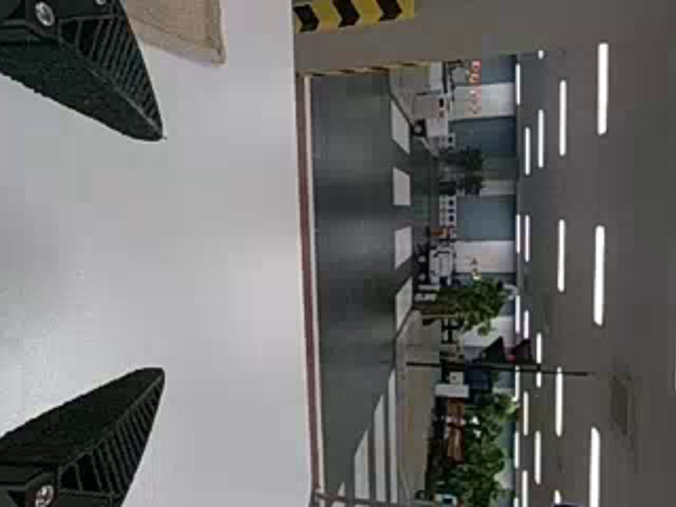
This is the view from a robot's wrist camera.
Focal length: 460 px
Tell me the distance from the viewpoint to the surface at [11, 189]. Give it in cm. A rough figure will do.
23 cm
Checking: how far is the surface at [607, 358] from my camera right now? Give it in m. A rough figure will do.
5.62 m
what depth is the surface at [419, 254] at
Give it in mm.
10247 mm
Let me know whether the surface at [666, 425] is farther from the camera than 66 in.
yes
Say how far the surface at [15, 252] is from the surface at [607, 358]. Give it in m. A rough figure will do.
6.56 m
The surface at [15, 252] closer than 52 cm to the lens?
yes
